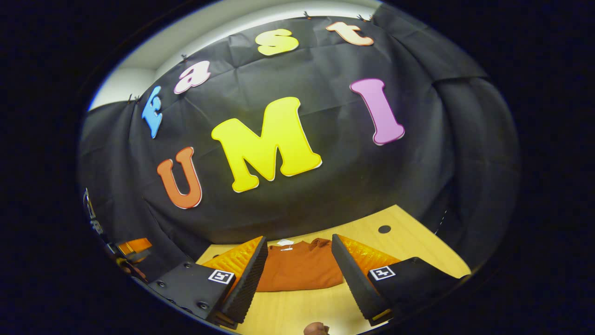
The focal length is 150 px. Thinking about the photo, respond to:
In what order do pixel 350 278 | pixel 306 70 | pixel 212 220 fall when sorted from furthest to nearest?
pixel 212 220
pixel 306 70
pixel 350 278

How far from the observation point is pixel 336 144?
1.811ft

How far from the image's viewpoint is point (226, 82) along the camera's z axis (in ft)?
1.65

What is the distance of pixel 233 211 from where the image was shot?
629 mm

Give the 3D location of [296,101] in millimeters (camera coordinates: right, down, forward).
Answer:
(-6, -298, 514)

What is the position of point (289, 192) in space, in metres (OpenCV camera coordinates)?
(-0.033, 0.094, 0.581)

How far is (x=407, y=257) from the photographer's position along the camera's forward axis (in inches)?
11.33

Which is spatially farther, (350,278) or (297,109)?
(297,109)

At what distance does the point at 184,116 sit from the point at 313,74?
653 mm

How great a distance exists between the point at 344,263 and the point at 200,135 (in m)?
0.72

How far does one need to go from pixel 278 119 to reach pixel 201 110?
0.39 metres

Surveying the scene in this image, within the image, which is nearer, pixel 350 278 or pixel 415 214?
pixel 350 278

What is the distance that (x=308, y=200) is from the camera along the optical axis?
1.998ft

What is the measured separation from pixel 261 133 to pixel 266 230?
0.49 meters

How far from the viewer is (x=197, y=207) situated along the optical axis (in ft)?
1.94

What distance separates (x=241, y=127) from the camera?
535 millimetres

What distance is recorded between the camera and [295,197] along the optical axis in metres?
0.59

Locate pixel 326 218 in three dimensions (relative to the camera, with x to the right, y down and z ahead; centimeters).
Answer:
(12.8, 24.2, 63.9)

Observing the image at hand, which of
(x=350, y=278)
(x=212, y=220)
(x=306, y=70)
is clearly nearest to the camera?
(x=350, y=278)

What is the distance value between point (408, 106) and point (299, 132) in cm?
54.1

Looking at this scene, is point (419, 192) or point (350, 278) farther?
point (419, 192)

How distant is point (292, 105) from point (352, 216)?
60.0cm

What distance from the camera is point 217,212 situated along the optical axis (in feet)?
2.05
